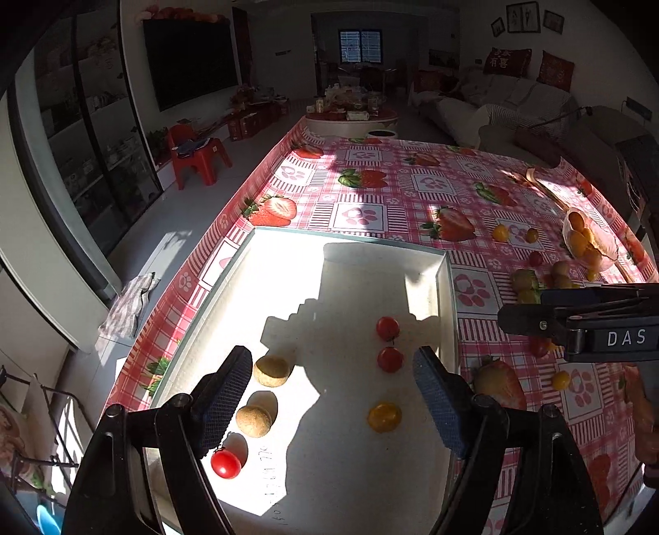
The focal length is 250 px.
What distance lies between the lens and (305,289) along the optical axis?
9.60 inches

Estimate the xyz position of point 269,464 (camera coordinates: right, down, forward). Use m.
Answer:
(-0.043, 0.126, 0.139)

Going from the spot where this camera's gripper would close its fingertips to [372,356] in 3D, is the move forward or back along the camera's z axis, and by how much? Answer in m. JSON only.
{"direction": "forward", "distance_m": 0.065}

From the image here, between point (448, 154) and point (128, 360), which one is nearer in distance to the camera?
point (128, 360)

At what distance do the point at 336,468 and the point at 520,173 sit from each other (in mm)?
696

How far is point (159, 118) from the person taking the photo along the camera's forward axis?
1.525 metres

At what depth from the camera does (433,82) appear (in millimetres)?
2496

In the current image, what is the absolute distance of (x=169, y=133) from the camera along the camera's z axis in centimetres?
144.1

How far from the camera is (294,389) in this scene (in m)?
0.179

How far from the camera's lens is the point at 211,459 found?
0.125m

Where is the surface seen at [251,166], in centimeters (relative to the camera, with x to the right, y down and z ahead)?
(-68.1, -97.0, 190.2)

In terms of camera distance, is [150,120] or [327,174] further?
[150,120]

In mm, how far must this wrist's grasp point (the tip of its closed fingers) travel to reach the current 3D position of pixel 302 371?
72

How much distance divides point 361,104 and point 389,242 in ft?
6.107

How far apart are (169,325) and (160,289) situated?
1067 mm

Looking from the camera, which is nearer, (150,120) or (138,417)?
(138,417)

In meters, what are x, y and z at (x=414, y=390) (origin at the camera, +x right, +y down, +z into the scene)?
(0.063, 0.083, 0.175)

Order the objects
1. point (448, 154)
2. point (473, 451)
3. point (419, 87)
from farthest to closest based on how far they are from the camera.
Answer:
point (419, 87), point (448, 154), point (473, 451)

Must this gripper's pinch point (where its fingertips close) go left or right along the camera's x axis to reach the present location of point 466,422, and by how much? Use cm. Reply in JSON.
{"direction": "right", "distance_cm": 4.2}

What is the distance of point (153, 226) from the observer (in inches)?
54.35

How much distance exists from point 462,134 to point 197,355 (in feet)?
6.667

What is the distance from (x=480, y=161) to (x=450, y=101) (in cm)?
207.7

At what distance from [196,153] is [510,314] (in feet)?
6.730

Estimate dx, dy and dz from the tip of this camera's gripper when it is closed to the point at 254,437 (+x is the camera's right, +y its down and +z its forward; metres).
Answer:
(-0.053, 0.072, 0.014)

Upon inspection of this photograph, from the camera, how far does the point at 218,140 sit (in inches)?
66.65

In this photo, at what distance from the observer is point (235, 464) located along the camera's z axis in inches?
5.03

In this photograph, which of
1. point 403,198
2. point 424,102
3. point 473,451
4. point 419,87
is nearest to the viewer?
point 473,451
